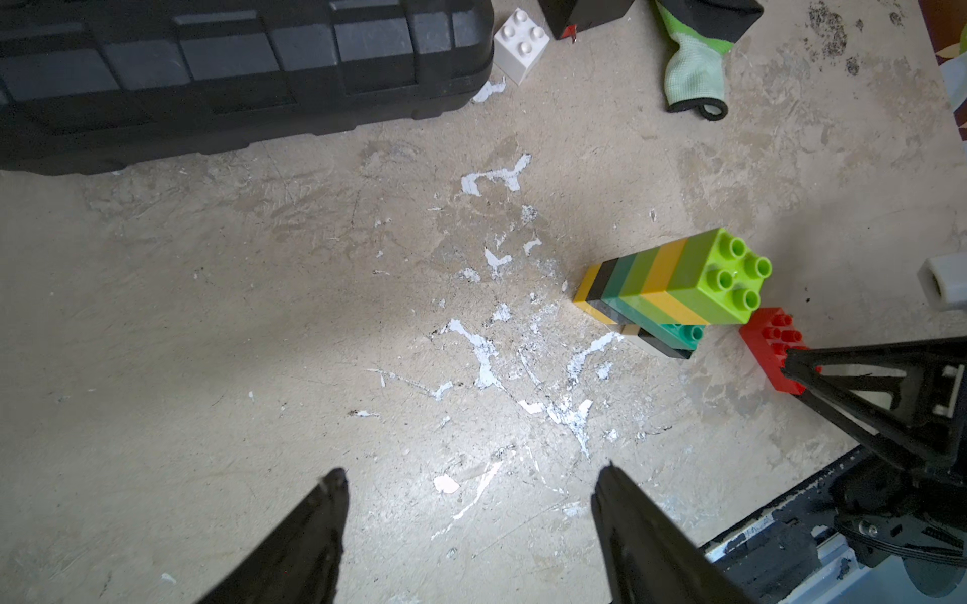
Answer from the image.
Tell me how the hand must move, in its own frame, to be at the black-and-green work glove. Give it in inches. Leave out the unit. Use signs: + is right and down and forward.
(+7.5, -5.9, +11.3)
